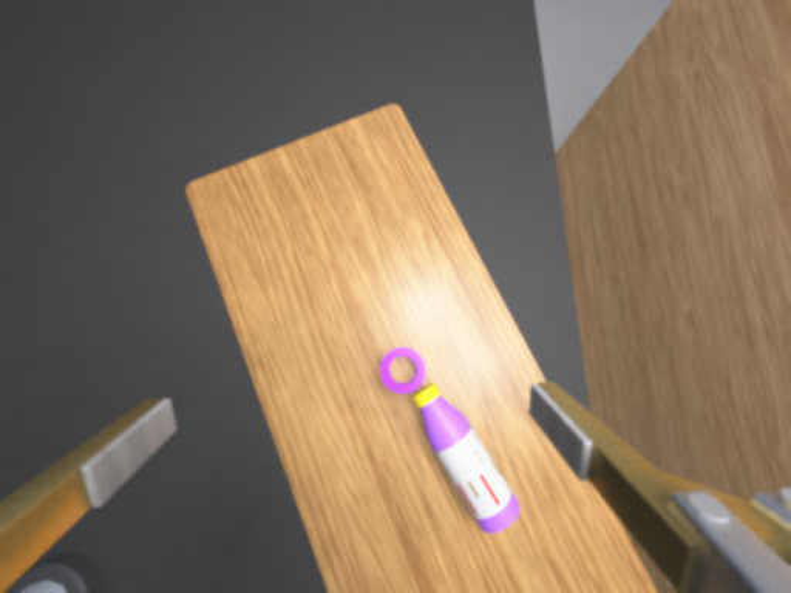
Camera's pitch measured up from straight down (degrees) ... 11
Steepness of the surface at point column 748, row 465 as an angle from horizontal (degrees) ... 90
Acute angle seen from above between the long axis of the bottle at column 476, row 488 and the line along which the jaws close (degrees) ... 60
